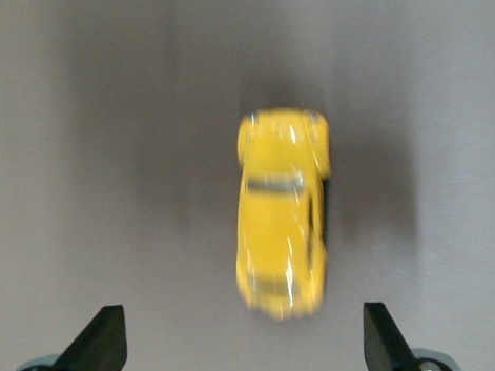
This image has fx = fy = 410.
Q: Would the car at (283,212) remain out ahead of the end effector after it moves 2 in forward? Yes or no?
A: no
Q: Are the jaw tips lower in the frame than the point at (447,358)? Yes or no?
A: no
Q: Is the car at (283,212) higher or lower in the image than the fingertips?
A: higher
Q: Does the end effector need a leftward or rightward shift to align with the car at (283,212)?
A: right
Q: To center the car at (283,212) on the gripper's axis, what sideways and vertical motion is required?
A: right 0.6 in, up 1.2 in
